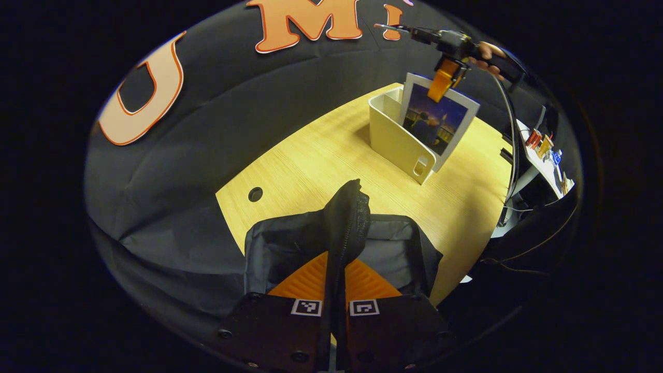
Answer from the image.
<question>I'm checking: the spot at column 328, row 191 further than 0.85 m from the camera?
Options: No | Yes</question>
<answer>No</answer>
